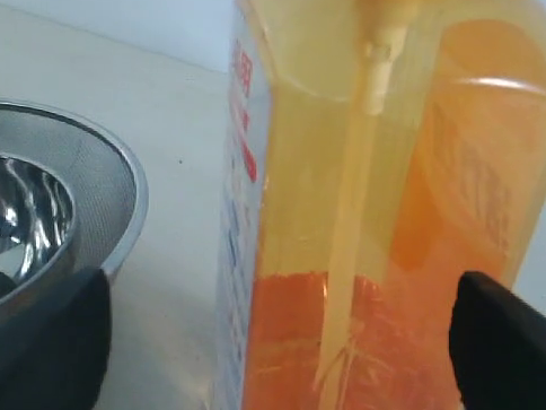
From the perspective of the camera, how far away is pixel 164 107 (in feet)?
1.803

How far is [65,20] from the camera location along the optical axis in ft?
2.309

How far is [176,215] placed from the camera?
0.403 meters

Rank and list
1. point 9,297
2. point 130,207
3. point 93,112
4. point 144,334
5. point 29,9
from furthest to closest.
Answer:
point 29,9 → point 93,112 → point 144,334 → point 130,207 → point 9,297

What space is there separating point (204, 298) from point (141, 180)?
0.095 meters

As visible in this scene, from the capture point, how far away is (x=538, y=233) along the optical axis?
0.427m

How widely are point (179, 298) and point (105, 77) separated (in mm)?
350

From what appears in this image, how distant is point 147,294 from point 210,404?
8.6 centimetres

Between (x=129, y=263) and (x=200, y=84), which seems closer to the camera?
(x=129, y=263)

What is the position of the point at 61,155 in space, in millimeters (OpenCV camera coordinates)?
(-117, -28, 312)

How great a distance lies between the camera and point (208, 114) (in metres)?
0.547

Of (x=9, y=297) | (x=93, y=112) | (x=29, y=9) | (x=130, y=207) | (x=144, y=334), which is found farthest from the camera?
(x=29, y=9)

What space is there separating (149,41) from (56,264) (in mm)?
476

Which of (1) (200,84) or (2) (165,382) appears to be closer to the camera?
(2) (165,382)

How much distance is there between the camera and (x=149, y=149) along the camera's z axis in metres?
0.479

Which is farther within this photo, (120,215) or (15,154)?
(15,154)

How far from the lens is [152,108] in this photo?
544 mm

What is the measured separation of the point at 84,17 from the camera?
0.687 metres

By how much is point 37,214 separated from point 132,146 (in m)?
0.207

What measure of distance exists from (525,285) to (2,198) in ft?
1.055

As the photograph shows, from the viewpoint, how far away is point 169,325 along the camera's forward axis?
0.316m

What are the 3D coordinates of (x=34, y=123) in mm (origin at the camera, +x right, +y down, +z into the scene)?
(-138, -47, 326)

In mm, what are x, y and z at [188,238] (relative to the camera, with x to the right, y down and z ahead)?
(-57, 23, 381)
